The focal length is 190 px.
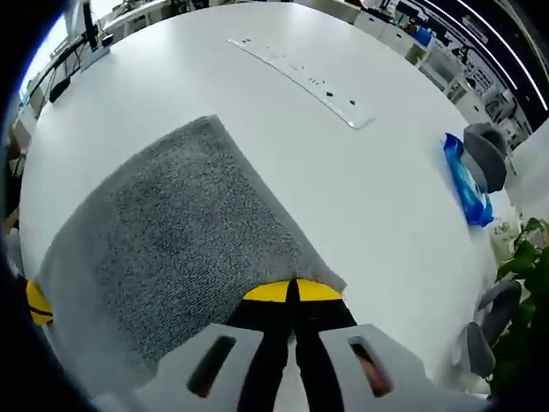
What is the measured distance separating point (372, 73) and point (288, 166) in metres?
0.306

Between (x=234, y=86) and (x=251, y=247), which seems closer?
(x=251, y=247)

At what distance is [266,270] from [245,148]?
10.5 centimetres

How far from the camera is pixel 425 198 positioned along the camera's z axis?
0.175 m

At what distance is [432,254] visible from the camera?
0.497 feet

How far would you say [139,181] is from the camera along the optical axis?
0.398ft

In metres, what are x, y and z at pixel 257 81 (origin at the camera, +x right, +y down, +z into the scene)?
(-0.024, -0.153, 0.195)

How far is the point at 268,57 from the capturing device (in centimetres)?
22.1

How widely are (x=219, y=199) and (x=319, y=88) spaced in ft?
0.645

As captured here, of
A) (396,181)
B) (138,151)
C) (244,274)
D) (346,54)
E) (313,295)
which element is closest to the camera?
(313,295)

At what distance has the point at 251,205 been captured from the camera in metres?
0.124

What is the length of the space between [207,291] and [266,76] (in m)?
0.244

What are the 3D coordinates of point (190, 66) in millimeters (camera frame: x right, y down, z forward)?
(-128, -200, 196)

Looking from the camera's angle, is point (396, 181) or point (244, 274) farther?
point (396, 181)

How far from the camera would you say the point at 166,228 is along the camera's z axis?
11.1 centimetres

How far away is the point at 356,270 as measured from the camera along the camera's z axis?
0.137 meters

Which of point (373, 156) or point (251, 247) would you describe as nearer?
point (251, 247)

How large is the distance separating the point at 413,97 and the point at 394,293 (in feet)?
1.274

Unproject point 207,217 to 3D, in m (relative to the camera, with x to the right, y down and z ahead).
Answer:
(-0.044, 0.008, 0.117)

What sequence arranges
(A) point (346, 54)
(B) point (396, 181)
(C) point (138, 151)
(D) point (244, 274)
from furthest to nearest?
1. (A) point (346, 54)
2. (B) point (396, 181)
3. (C) point (138, 151)
4. (D) point (244, 274)

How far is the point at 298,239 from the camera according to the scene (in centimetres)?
12.2

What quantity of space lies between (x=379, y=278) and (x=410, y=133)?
22.3 cm

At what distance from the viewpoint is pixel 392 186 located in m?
0.171
